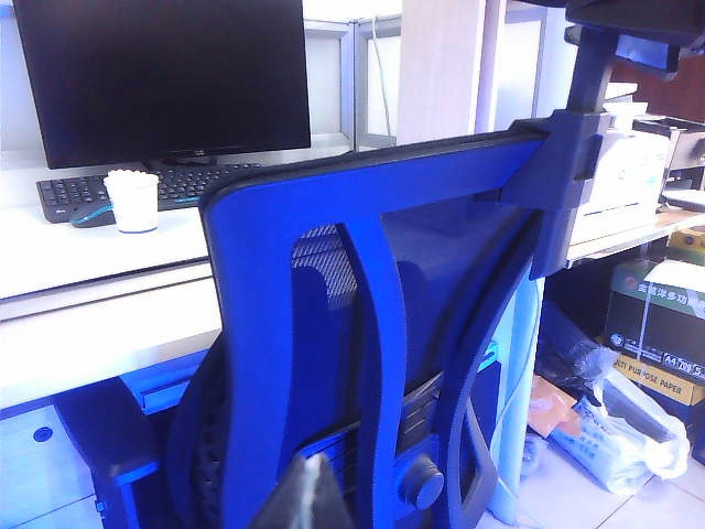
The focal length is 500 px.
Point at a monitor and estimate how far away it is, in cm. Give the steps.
Location: (165, 72)
Edge pixels: (31, 85), (305, 68)
Size in pixels = √((305 − 31)² + (85 − 68)²) = 275 px
True size ≈ 54.5 cm
Depth = focal length × true size / size in pixels = 500 × 54.5 / 275 = 99.1 cm
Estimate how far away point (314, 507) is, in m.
0.082
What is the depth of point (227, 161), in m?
1.225
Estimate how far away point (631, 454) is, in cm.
131.8
